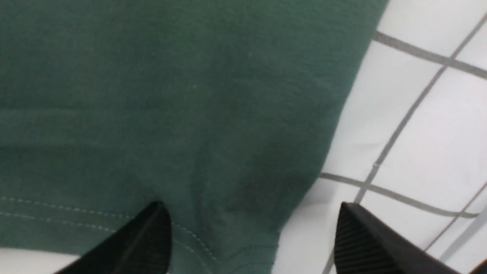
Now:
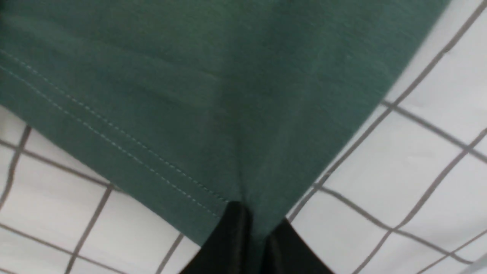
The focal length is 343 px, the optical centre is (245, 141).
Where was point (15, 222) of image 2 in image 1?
out of view
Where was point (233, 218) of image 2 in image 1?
on the gripper
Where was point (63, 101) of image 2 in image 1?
out of view
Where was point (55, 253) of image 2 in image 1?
out of view
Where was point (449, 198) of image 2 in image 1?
hidden
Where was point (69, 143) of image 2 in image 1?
out of view
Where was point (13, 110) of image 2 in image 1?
out of view
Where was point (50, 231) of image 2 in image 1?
out of view
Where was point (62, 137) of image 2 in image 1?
out of view
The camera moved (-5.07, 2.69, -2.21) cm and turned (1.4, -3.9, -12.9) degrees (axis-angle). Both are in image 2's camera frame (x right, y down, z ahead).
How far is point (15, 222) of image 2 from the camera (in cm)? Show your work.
Same point in image 1: out of view, so can't triangulate
Depth by eye ≈ 16.6 cm
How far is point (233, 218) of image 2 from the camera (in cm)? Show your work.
Same point in image 1: it moves with the camera, so can't triangulate
Depth by eye ≈ 10.1 cm
